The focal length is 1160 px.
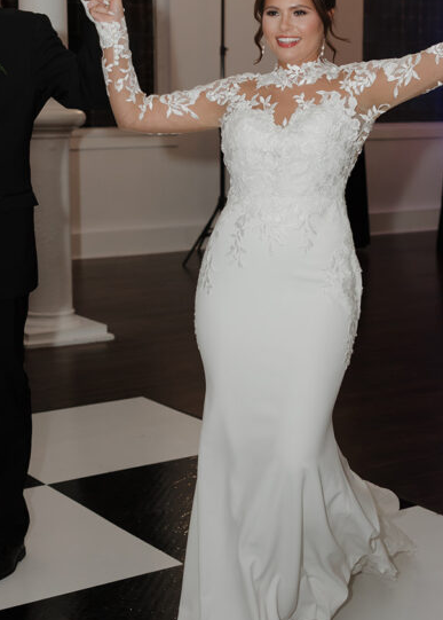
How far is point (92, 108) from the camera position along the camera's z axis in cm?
265

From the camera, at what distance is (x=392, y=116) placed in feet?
35.6

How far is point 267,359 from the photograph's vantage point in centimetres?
250

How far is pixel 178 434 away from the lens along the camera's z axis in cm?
428

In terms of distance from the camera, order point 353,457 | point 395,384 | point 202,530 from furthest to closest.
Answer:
point 395,384, point 353,457, point 202,530

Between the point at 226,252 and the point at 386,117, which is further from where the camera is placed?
the point at 386,117

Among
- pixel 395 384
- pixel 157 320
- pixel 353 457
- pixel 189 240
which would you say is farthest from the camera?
pixel 189 240

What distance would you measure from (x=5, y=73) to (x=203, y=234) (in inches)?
239

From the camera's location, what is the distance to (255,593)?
8.18 feet

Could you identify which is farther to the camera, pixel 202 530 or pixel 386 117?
pixel 386 117

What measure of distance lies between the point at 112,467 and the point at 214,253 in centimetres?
152

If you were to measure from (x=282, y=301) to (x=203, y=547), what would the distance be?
55 centimetres

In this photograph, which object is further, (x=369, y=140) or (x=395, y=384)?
(x=369, y=140)

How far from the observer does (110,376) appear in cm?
518

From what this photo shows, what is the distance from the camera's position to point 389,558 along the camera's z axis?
9.78 feet

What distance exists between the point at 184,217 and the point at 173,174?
373 mm

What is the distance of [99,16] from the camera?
253 centimetres

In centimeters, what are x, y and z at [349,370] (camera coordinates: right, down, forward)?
(58, 27, 530)

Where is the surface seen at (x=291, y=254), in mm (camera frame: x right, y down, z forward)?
(150, -119, 2505)

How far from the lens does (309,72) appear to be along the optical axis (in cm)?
259

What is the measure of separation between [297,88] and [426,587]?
128cm

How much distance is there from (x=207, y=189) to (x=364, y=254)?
144 cm

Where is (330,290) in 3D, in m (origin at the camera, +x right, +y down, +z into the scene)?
(0.23, -0.04, 2.52)
